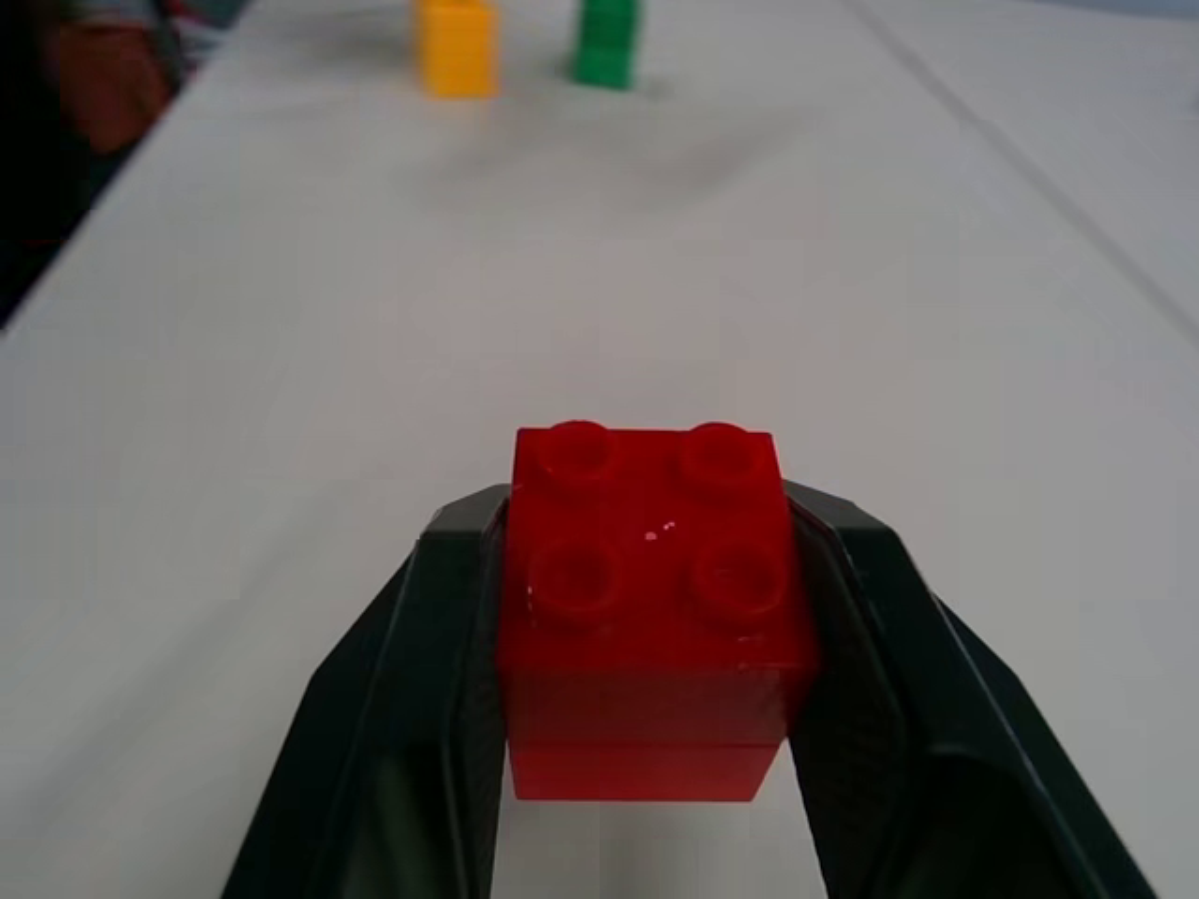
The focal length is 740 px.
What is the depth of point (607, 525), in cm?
8.0
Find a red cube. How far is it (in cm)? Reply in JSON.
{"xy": [645, 598], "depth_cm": 7.5}
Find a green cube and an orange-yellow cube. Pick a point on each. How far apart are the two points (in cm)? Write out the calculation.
Green cube: at (604, 40), depth ≈ 34.1 cm
Orange-yellow cube: at (459, 44), depth ≈ 31.0 cm
Offset in the image plane ≈ 6.4 cm
Depth offset = 34.1 − 31.0 = 3.1 cm
Total distance = √(offset in the image plane² + depth offset²) = √(6.4² + 3.1²) = 7.1 cm
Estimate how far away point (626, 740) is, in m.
0.082
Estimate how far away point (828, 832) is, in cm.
7.0
